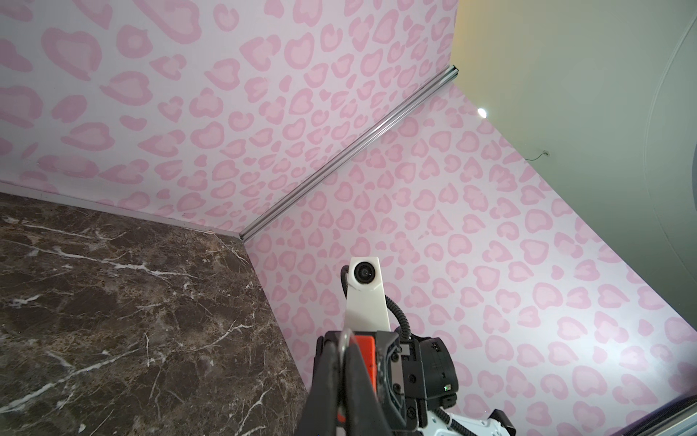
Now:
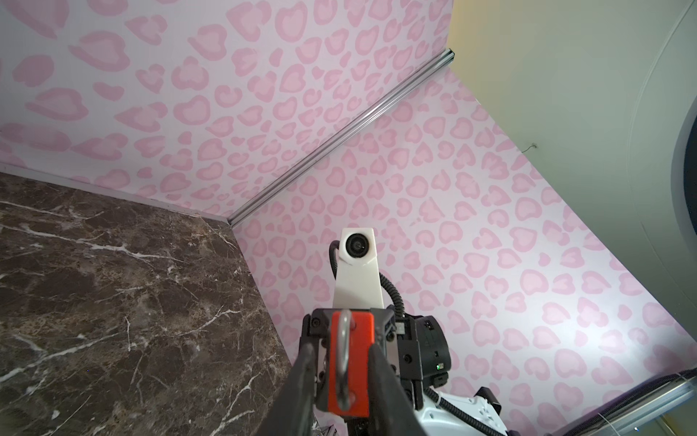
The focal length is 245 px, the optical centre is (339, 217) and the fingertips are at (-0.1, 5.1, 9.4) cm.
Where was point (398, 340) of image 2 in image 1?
[403, 361]
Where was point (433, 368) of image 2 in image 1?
[440, 389]
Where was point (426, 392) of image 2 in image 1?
[436, 412]
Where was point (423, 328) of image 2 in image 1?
[430, 350]
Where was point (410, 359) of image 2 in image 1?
[414, 379]
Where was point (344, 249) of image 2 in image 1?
[353, 276]
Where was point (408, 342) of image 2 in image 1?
[413, 363]
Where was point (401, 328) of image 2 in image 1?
[406, 350]
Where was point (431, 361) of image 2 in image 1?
[438, 382]
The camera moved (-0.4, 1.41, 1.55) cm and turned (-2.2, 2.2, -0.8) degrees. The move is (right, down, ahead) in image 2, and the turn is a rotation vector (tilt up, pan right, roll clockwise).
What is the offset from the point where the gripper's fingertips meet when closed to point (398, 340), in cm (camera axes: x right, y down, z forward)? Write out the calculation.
In image 1: (403, 361)
Lens distortion: small
Without the rotation = (403, 361) rotated by (2.2, -2.2, 0.8) degrees = (390, 348)
Parallax in x = 390 - 398 = -8 px, too small to triangulate
Estimated depth ≈ 21.8 cm
Right of the camera ≈ 5.3 cm
Down from the camera ≈ 10.3 cm
From the fingertips = (right, down, depth) - fingertips = (5.3, 10.3, 21.8) - (-0.1, 5.1, 9.4) = (5.4, 5.2, 12.4) cm
Between the fingers? no
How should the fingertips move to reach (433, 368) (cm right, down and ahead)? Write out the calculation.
In image 1: (440, 389)
Lens distortion: small
Without the rotation = (440, 389) rotated by (2.2, -2.2, 0.8) degrees = (425, 374)
Parallax in x = 425 - 433 = -8 px, too small to triangulate
Estimated depth ≈ 26.0 cm
Right of the camera ≈ 10.1 cm
Down from the camera ≈ 15.0 cm
From the fingertips = (right, down, depth) - fingertips = (10.1, 15.0, 26.0) - (-0.1, 5.1, 9.4) = (10.2, 9.9, 16.6) cm
Between the fingers? no
